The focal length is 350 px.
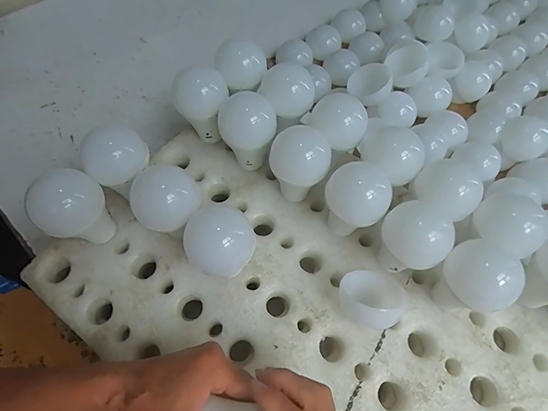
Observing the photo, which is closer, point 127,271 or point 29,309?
point 127,271

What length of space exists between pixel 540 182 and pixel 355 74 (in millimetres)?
305

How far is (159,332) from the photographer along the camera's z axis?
0.36 m

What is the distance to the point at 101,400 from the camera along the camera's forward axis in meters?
0.26

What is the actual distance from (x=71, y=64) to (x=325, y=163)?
0.50 metres

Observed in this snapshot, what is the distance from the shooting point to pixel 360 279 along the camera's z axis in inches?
14.65

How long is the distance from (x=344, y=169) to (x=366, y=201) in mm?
39

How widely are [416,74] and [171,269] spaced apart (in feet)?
1.50

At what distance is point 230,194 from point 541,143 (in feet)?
1.47

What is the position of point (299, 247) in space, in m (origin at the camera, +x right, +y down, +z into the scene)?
(0.029, 0.049, 0.408)

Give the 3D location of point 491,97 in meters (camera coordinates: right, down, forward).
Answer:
(0.372, -0.185, 0.603)

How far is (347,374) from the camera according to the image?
0.35 m

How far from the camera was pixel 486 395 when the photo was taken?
0.37 meters

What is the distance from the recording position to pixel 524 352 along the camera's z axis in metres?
0.37

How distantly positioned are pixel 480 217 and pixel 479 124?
0.831 feet

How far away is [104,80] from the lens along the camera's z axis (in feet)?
1.95

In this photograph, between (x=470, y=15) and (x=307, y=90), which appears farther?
(x=470, y=15)

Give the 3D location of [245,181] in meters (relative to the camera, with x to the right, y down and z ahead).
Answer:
(-0.035, -0.030, 0.442)

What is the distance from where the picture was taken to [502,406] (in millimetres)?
342

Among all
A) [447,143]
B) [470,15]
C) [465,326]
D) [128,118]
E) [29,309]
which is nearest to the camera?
[465,326]

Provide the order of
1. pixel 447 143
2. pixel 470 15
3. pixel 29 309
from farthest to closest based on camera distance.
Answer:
pixel 29 309 → pixel 470 15 → pixel 447 143

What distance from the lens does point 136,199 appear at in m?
0.34
